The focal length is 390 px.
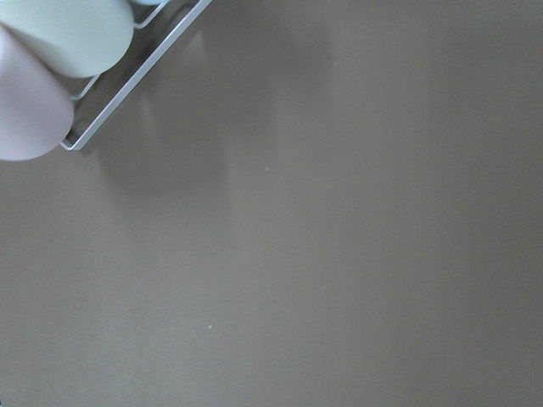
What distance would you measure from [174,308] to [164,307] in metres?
0.010

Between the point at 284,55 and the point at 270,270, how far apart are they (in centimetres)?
19.6

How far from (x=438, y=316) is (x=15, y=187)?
1.393 feet

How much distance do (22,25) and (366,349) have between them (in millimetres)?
369

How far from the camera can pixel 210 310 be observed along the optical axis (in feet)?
1.263

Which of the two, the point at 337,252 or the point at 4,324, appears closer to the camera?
the point at 337,252

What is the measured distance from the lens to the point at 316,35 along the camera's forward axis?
0.344m

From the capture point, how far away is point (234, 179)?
0.367m

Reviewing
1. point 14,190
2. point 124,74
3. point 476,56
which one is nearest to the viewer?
point 476,56

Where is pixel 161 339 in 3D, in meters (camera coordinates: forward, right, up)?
(0.394, -0.110, -0.134)

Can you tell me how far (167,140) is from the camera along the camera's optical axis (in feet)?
1.208

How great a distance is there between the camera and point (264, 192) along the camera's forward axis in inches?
14.38

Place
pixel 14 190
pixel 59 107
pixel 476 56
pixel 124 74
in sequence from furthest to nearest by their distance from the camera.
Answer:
pixel 14 190, pixel 124 74, pixel 476 56, pixel 59 107

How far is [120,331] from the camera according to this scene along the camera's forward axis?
39.7 cm

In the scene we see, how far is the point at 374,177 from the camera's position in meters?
0.354

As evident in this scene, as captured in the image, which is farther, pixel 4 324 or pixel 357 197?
pixel 4 324

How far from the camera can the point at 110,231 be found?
38.4 centimetres

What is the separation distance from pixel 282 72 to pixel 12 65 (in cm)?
20.5

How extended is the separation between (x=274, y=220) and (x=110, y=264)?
0.552 feet

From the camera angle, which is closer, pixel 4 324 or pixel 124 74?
pixel 124 74

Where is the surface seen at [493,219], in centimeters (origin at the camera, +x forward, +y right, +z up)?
(34.9, 19.6, -1.2)

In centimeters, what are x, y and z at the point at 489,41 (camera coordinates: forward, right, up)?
(33.0, 18.2, 13.8)

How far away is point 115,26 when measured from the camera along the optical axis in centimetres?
26.4
